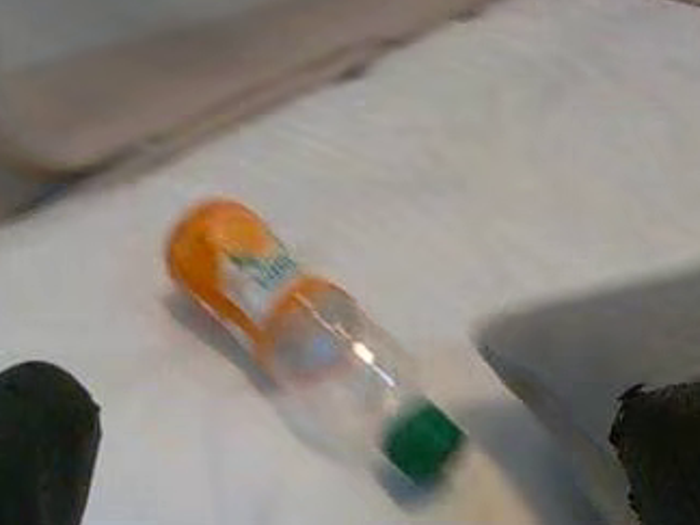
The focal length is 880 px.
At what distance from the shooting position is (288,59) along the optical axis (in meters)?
0.761

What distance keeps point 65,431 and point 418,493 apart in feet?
0.971

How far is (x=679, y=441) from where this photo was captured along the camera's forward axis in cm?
9.2

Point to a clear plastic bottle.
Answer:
(312, 342)

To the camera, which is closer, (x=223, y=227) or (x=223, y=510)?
(x=223, y=510)

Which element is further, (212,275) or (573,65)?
(573,65)

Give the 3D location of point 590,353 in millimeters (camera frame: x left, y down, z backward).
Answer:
(-91, 35, -338)

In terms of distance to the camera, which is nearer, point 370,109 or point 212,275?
point 212,275

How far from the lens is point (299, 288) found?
0.399 metres

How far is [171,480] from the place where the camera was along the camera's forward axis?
14.19 inches

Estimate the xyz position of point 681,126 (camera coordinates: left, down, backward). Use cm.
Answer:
(-28.5, -11.6, -79.3)

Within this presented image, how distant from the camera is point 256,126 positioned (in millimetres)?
682

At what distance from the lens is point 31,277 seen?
47.1cm

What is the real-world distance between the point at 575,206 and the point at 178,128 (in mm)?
289

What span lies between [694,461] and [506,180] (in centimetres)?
57.8

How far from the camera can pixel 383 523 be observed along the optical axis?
0.355 meters

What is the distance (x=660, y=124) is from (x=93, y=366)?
568 mm

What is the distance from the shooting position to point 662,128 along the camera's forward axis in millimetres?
783
